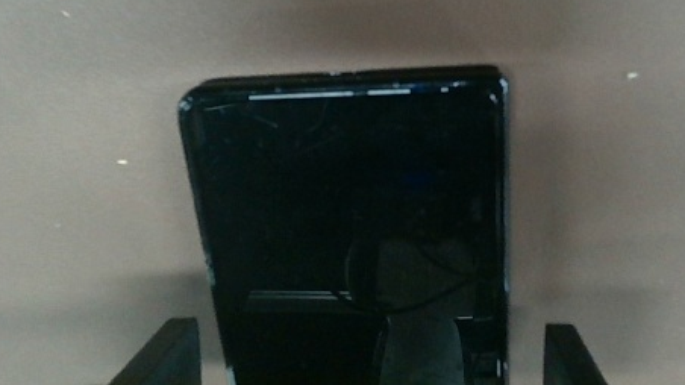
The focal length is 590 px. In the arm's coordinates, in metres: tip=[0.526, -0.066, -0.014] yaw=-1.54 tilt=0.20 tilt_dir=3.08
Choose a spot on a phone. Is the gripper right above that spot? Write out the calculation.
Phone: pixel (352, 258)
Going straight down, the gripper lands at: (377, 337)
Offset right in the image ≈ -0.003 m
Offset up in the image ≈ 0.037 m
Image right, in the arm's axes = (cos(yaw), sin(yaw)) = (cos(-1.54), sin(-1.54)) = (0.031, -1.000)
Image up, in the arm's axes = (-sin(yaw), cos(yaw)) = (1.000, 0.031)
Move = offset right × image right + offset up × image up = -0.003 × (0.031, -1.000) + 0.037 × (1.000, 0.031) = (0.037, 0.004) m
Goal = tip + move = (0.526, -0.066) + (0.037, 0.004) = (0.563, -0.062) m
Distance to move = √(0.037² + 0.004²) = 0.037 m
Lined up (within 0.02 m)? 0.037 ≥ 0.02, so no
